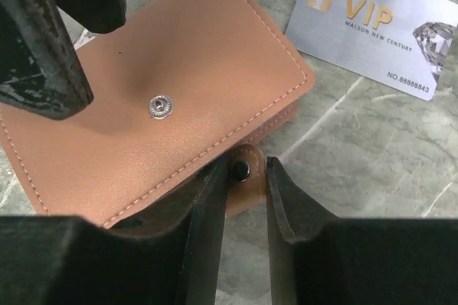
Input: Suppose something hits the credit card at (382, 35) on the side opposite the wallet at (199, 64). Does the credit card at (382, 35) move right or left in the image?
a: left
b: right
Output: a
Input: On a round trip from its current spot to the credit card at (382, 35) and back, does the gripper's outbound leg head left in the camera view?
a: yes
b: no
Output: b
